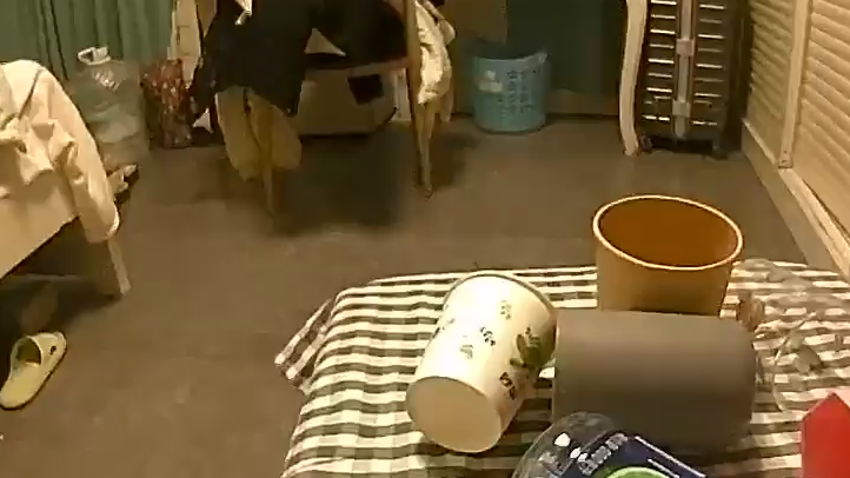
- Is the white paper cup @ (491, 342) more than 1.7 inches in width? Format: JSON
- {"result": true}
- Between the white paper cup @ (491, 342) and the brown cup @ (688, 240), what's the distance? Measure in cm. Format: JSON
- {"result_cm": 15}
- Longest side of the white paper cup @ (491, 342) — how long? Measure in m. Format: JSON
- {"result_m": 0.10}
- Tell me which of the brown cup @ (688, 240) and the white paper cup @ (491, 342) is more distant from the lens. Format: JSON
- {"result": "brown cup"}
